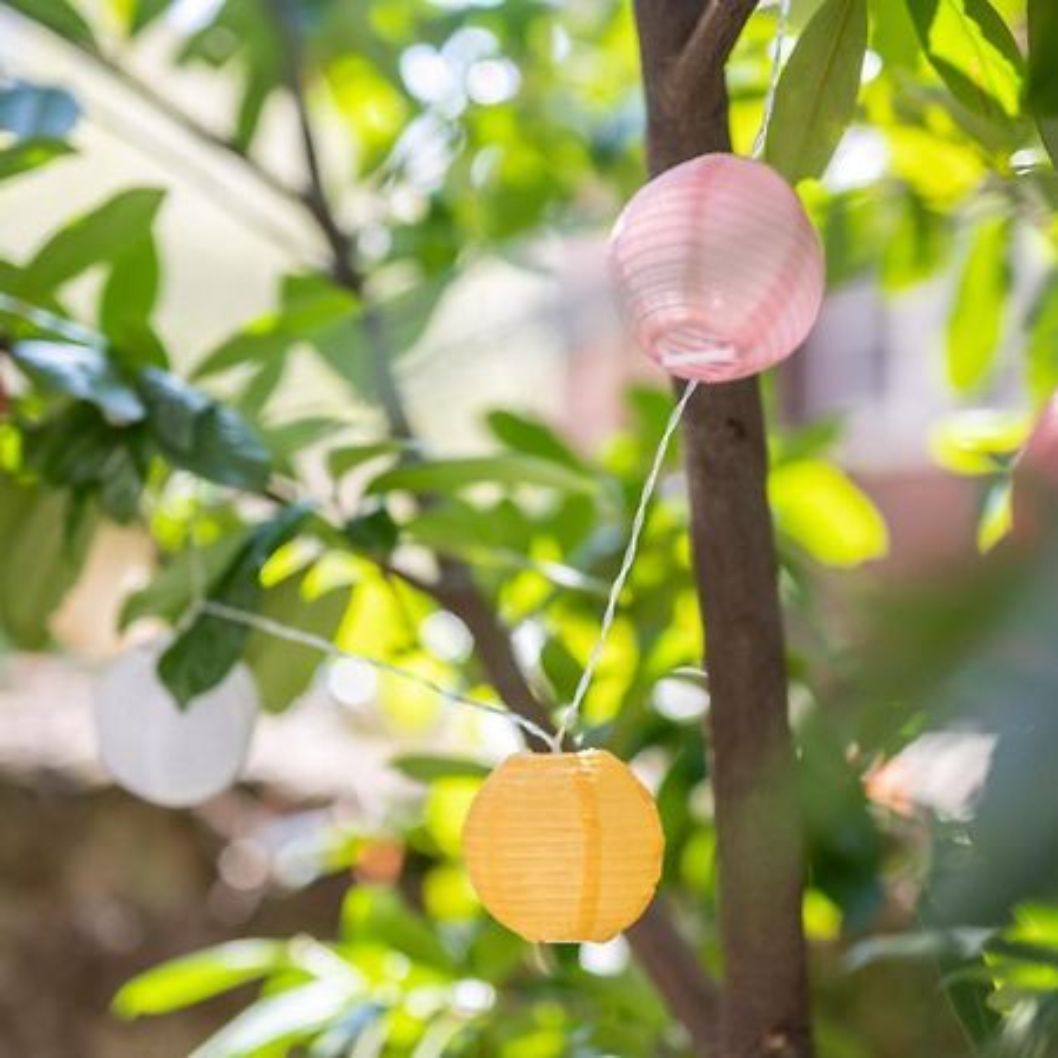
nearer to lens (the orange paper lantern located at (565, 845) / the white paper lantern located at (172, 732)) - the orange paper lantern
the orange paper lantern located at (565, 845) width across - 2.8 in
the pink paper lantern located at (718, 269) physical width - 3.0 in
